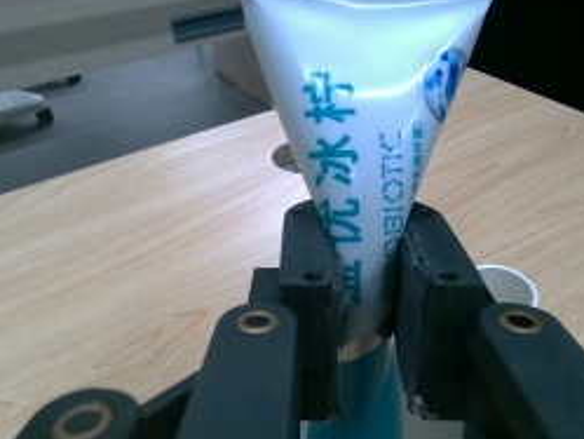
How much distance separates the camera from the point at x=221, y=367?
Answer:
63 mm
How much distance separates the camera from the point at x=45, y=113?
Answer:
1878 mm
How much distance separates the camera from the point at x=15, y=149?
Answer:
1726 mm
